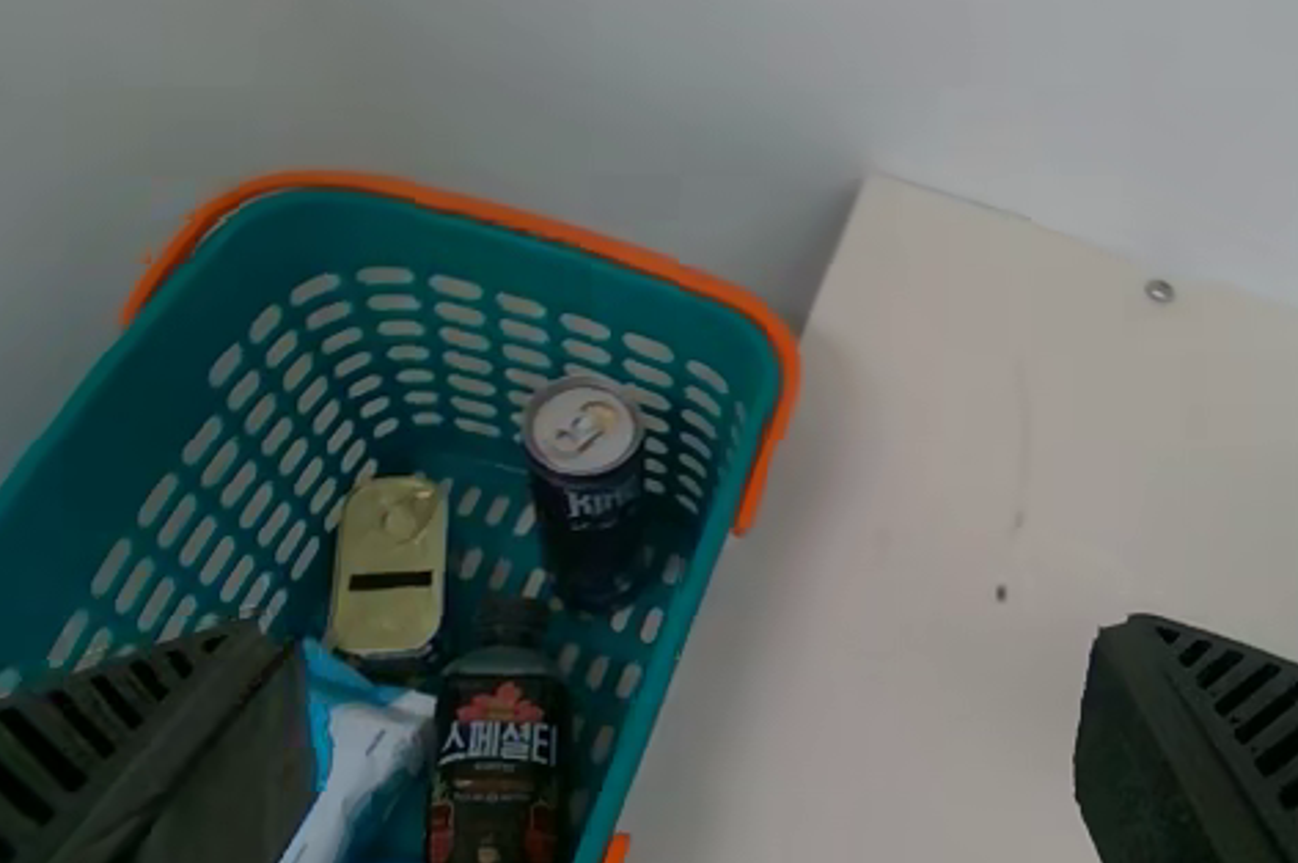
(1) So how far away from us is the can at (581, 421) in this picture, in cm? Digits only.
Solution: 48.7
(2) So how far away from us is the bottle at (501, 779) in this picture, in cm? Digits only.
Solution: 49.6
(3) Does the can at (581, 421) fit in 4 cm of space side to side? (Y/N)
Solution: N
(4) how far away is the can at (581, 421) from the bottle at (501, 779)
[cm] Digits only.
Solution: 16.9
